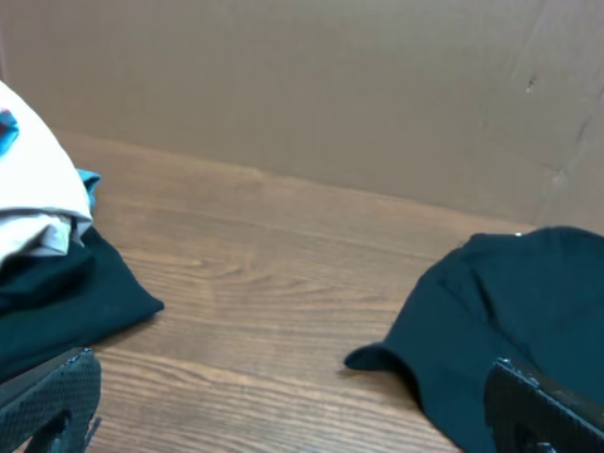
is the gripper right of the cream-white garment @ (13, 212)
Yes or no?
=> yes
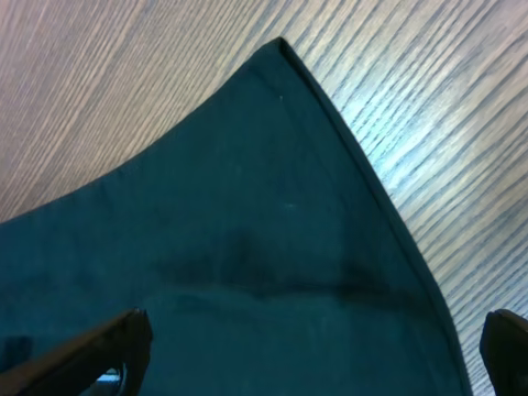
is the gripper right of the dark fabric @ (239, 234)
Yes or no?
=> yes
